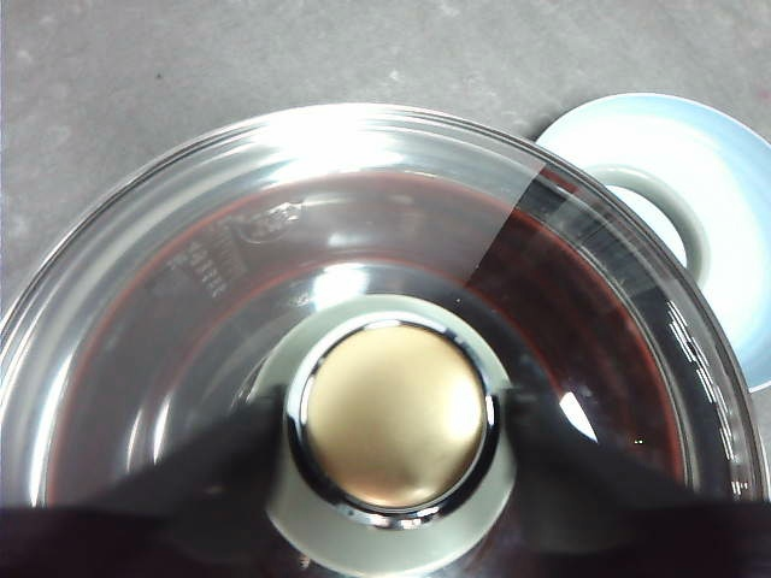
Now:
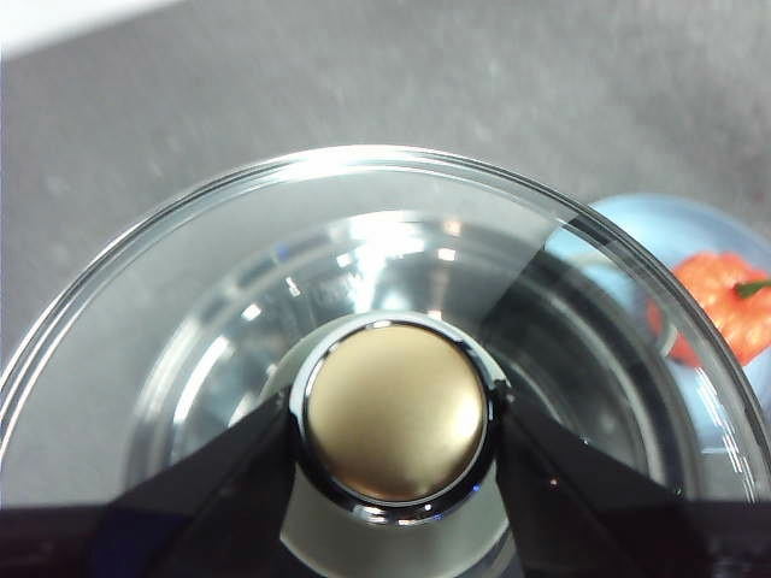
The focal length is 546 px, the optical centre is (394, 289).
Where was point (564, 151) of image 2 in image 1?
[545, 35]
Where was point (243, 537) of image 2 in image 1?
on the gripper
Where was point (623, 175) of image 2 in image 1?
[614, 66]
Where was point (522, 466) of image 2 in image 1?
on the gripper
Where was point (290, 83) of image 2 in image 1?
out of view
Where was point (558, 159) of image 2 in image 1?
[538, 46]
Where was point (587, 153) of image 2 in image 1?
[572, 38]
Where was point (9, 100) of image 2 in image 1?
out of view
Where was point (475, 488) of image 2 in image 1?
moved
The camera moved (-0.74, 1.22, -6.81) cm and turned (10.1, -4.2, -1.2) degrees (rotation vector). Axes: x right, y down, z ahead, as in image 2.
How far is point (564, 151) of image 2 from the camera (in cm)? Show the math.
Match in image 1: (545, 35)
Lens distortion: small
Without the rotation = (545, 35) rotated by (-10.1, 4.2, 1.2) degrees = (582, 143)
Parallax in x = 582 − 564 = 18 px
Pixels from centre = 582 − 394 = 188 px
Depth = (focal length × move right − pixels from centre × move ahead) / parallax = (546 × (-0.74) − 188 × (-6.81)) / 18 = (-404.04 − (-1280.28)) / 18 = 876.24 / 18 = 48.7 cm
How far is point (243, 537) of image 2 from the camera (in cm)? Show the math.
Match in image 1: it moves with the camera, so can't triangulate
Depth by eye ≈ 9.5 cm
